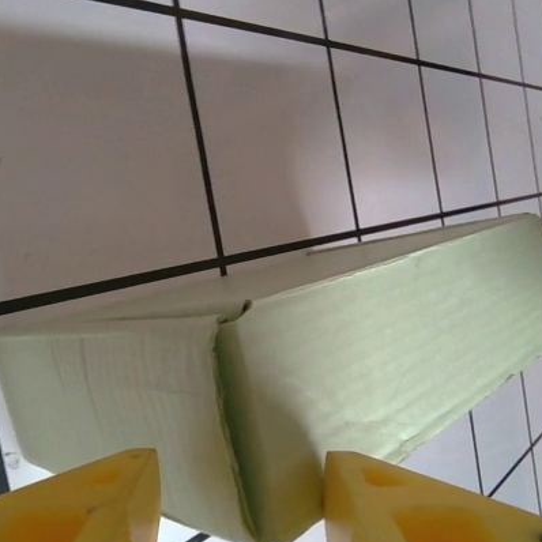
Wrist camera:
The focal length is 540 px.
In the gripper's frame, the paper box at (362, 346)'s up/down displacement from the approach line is 14 mm up.
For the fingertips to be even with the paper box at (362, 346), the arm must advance 20 mm.
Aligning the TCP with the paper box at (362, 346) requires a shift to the right.
